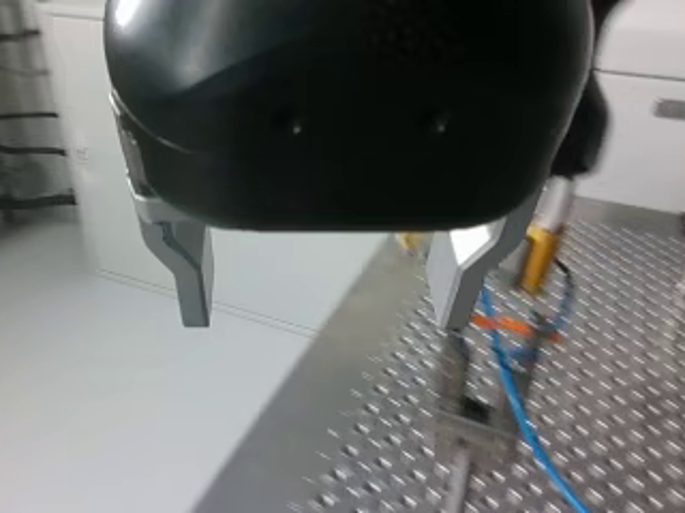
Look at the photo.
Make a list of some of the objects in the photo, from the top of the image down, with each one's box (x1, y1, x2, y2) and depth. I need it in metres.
- white cabinet: [41, 2, 383, 331]; 1.547 m
- gray metal bracket: [432, 331, 516, 468]; 0.240 m

